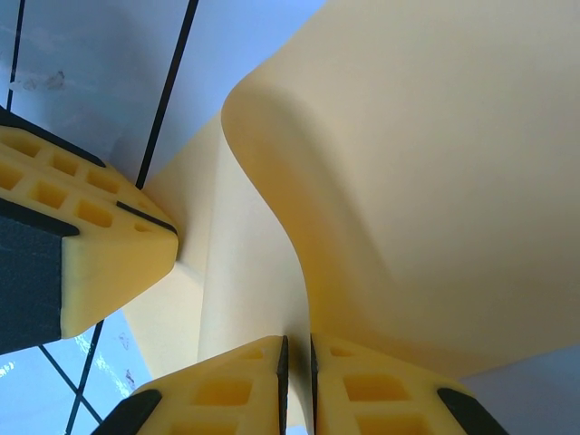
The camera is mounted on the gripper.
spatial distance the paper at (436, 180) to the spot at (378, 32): 0.038m
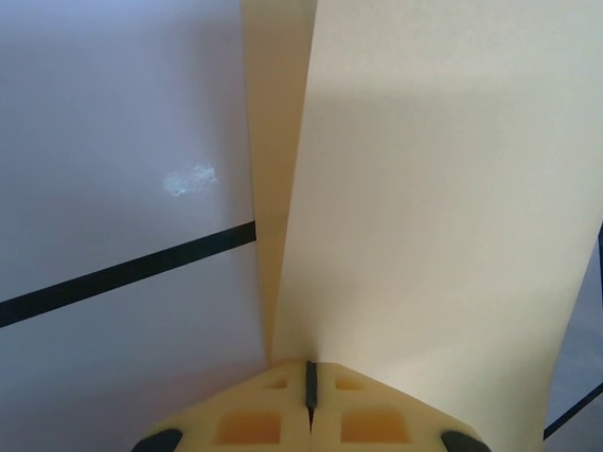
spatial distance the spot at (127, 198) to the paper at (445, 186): 0.070m
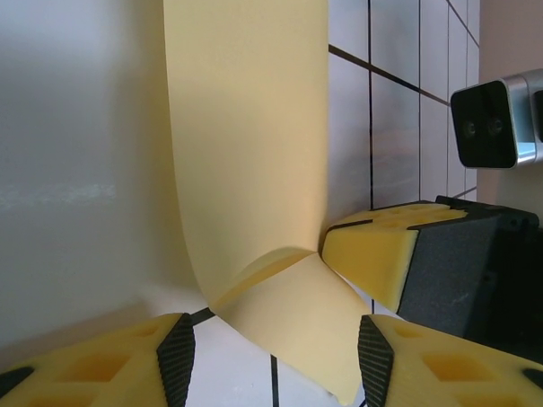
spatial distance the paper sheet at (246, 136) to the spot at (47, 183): 0.065m
